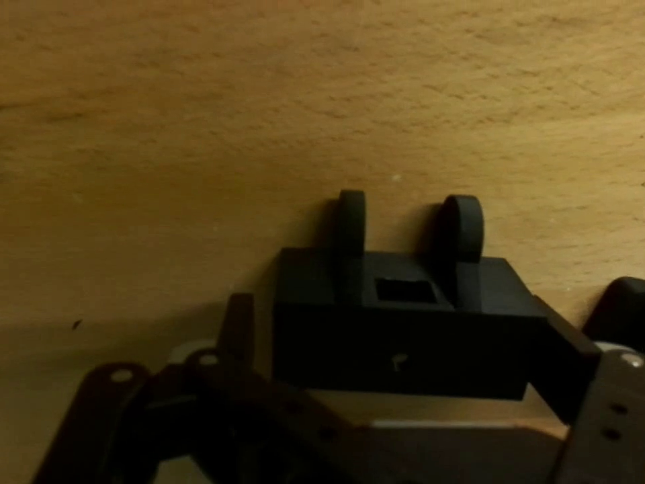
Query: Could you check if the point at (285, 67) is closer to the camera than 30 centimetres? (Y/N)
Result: Y
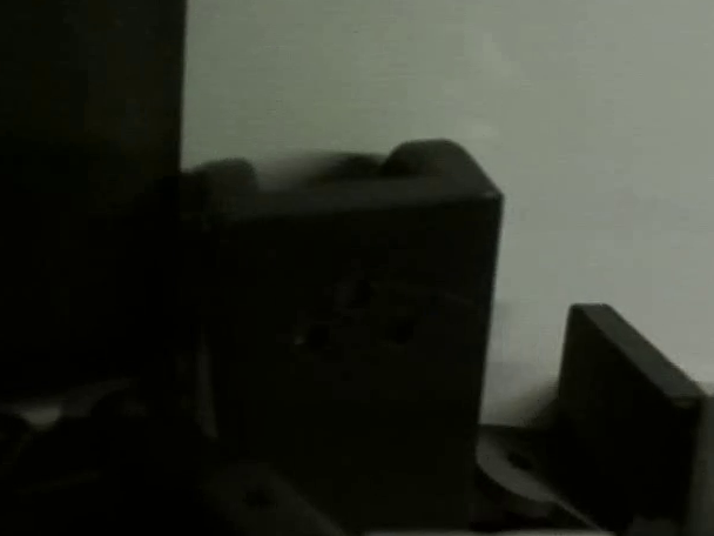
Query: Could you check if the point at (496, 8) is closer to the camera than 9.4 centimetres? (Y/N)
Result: N
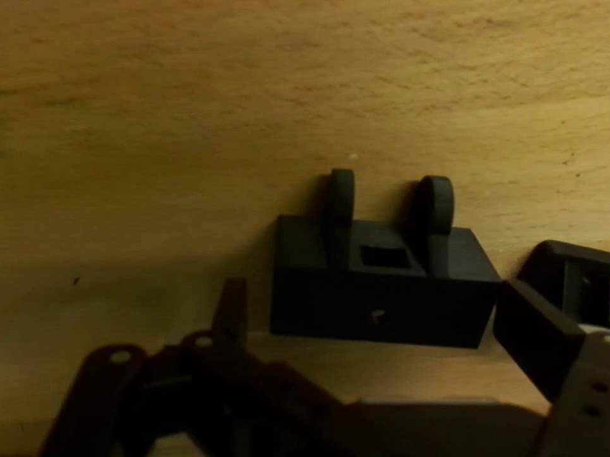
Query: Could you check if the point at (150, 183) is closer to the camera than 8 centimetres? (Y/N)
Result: N
